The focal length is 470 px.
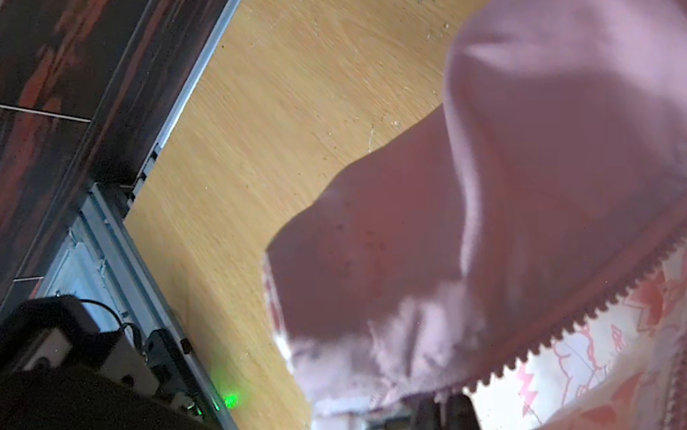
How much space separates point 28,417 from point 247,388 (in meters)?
0.37

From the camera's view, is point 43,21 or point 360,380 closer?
point 360,380

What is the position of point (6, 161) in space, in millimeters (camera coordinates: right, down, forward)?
(-353, -60, 586)

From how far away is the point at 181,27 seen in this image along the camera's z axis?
0.59 m

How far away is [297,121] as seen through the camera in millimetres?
453

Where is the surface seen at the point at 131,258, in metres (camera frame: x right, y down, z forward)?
(-0.232, 0.041, 0.601)

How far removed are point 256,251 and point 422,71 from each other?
229mm

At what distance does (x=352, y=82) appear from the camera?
1.349ft

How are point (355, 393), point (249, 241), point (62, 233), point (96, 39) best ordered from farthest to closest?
point (62, 233) → point (96, 39) → point (249, 241) → point (355, 393)

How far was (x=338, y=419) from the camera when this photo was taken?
11.3 cm

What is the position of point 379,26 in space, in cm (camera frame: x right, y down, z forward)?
(3.3, -15.5, 39.5)

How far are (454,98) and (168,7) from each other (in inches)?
20.14

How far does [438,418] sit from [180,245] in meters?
0.50

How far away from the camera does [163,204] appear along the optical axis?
1.882 feet

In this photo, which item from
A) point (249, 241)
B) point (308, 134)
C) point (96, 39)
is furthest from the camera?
point (96, 39)

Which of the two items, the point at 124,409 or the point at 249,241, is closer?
the point at 124,409

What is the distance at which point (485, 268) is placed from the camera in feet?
0.38

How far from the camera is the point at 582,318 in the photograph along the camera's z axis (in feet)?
0.35

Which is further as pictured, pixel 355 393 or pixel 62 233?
pixel 62 233

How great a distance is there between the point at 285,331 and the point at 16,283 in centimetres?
69.4

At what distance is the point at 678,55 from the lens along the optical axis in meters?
0.13

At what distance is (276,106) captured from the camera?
47.0cm

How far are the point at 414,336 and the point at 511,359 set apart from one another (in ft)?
0.08
